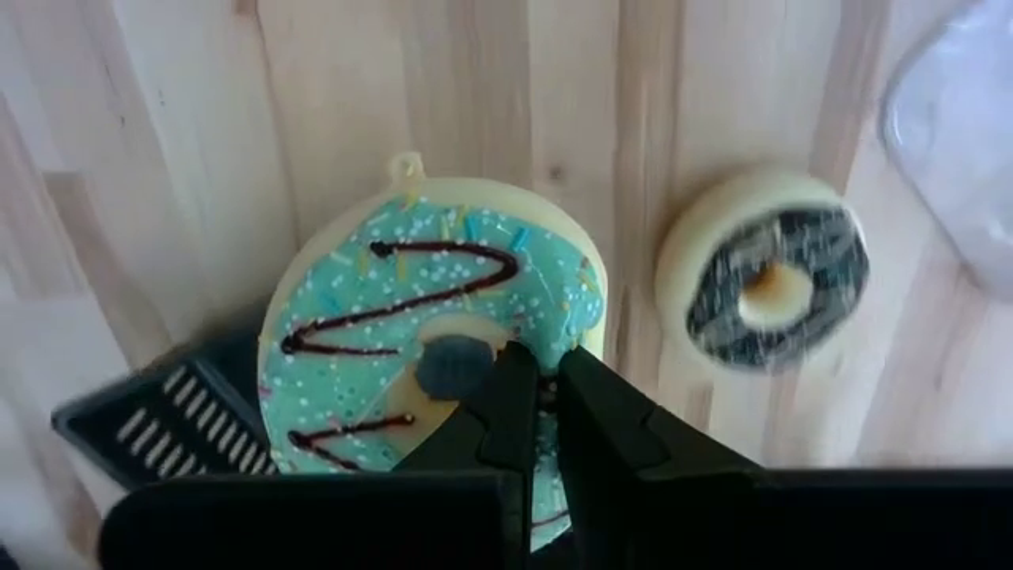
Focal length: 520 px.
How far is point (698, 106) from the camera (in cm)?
18.9
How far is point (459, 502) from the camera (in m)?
0.035
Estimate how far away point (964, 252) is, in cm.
22.7
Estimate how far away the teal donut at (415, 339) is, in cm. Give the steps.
True size ≈ 6.7 cm
Edge pixels: (259, 387), (568, 217)
Size in the image = √((568 − 259)² + (387 − 217)²) = 353 px
Depth = focal length × true size ÷ size in the image = 520 × 6.7 ÷ 353 = 9.9 cm
